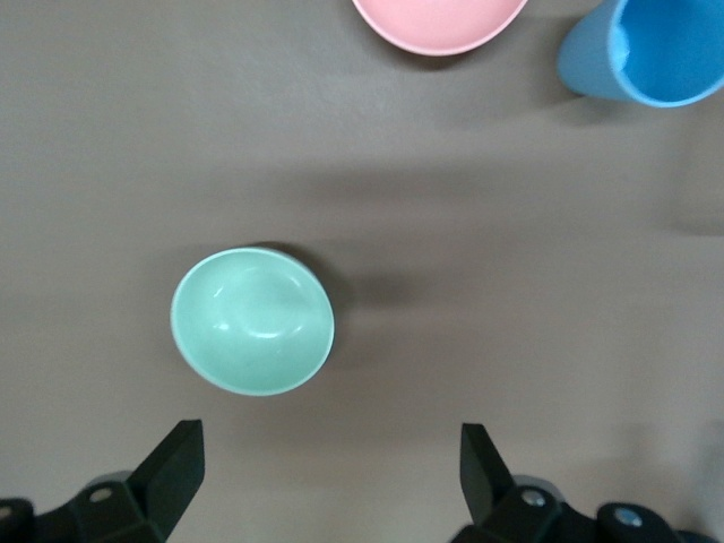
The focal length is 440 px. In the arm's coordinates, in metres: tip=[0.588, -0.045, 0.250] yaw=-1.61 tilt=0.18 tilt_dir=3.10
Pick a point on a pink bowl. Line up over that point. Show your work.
Pink bowl: at (425, 27)
Going straight down, the gripper lands at: (350, 259)
Gap right in the picture ≈ 0.060 m
Gap up in the picture ≈ 0.185 m
Picture right, in the arm's axes = (cos(yaw), sin(yaw)) = (cos(-1.61), sin(-1.61)) = (-0.039, -0.999)
Picture up, in the arm's axes = (-sin(yaw), cos(yaw)) = (0.999, -0.039)
Move = gap right × picture right + gap up × picture up = 0.060 × (-0.039, -0.999) + 0.185 × (0.999, -0.039) = (0.182, -0.067) m
Goal = tip + move = (0.588, -0.045) + (0.182, -0.067) = (0.770, -0.112) m
Distance to move = √(0.182² + (-0.067)²) = 0.194 m
Already lined up (within 0.02 m)? 0.194 ≥ 0.02, so no
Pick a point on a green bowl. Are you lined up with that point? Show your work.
Green bowl: at (252, 317)
Going straight down, the gripper lands at: (350, 259)
Gap right in the picture ≈ -0.093 m
Gap up in the picture ≈ -0.054 m
Picture right, in the arm's axes = (cos(yaw), sin(yaw)) = (cos(-1.61), sin(-1.61)) = (-0.039, -0.999)
Picture up, in the arm's axes = (-sin(yaw), cos(yaw)) = (0.999, -0.039)
Move = gap right × picture right + gap up × picture up = -0.093 × (-0.039, -0.999) + (-0.054) × (0.999, -0.039) = (-0.050, 0.095) m
Goal = tip + move = (0.588, -0.045) + (-0.050, 0.095) = (0.538, 0.050) m
Distance to move = √((-0.050)² + 0.095²) = 0.107 m
Lined up (within 0.02 m)? 0.107 ≥ 0.02, so no
